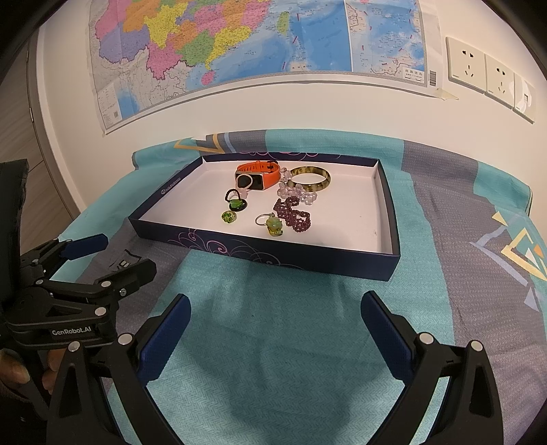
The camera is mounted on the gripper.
Guess how far point [259, 354] is from the lens. Answer in centimeters. Format: JSON
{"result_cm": 13}

Guess how far point [241, 410] is from the lens. Answer in centimeters. Format: JSON
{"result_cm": 10}

Guess how far point [227, 127] is from the lens. Answer in centimeters. Format: JSON
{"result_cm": 39}

Guess how far point [131, 142] is from the lens. Answer in centimeters. Format: JSON
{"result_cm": 49}

Guess how far point [235, 299] is from the lens. Answer in centimeters. Format: JSON
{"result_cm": 16}

Guess how far point [391, 96] is from the lens. Answer in centimeters. Format: JSON
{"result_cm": 25}

